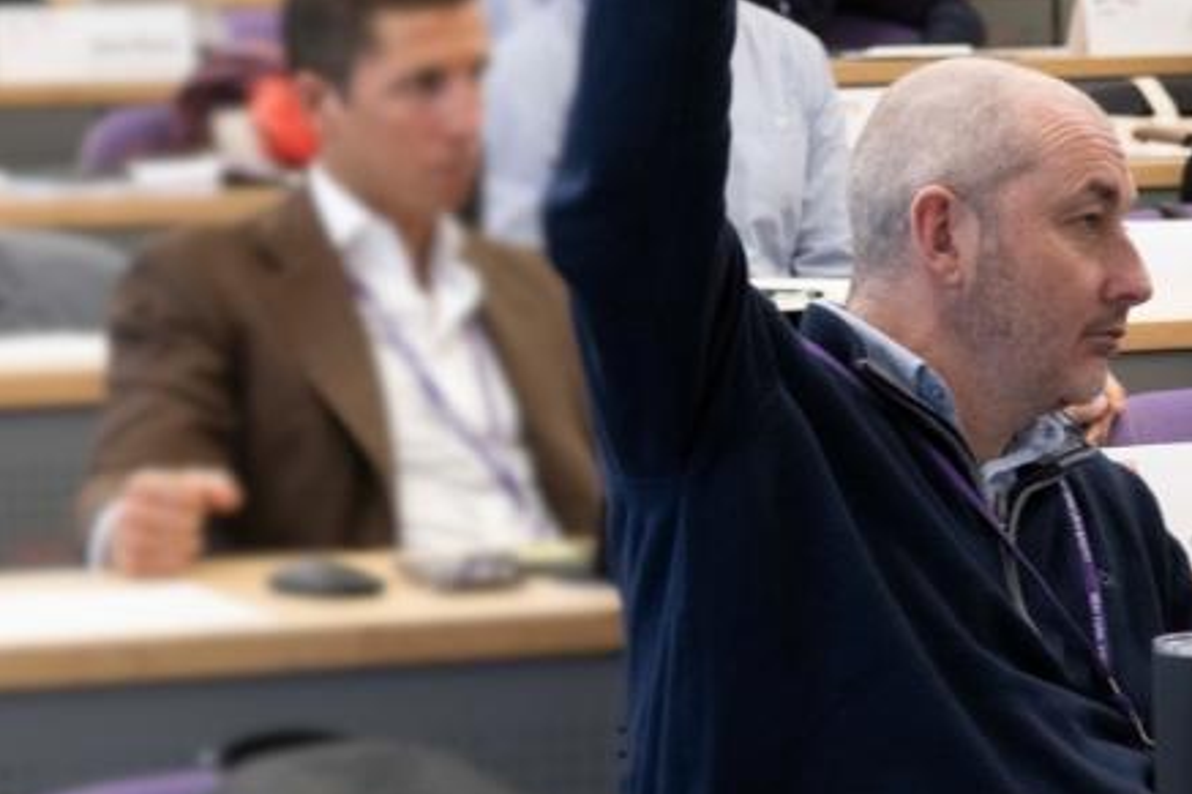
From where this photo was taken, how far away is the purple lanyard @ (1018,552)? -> Approximately 3.17 m.
